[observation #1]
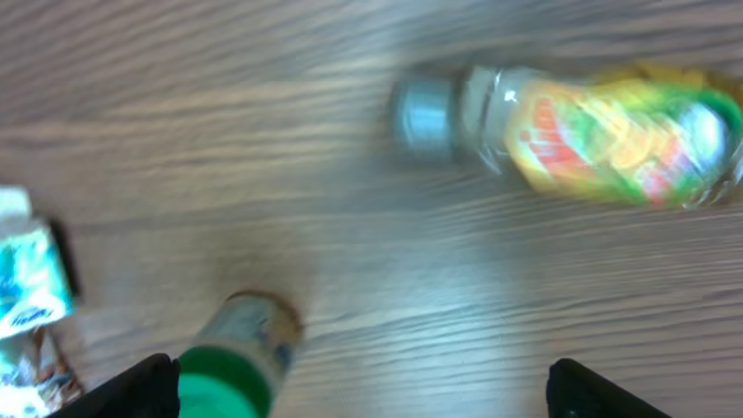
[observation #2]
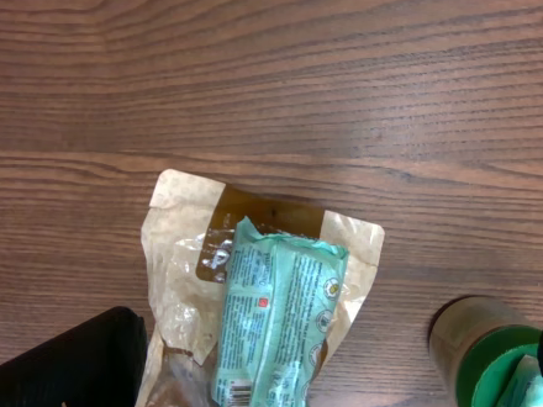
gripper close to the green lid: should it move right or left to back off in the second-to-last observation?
Right.
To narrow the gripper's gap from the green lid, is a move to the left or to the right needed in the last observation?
Right.
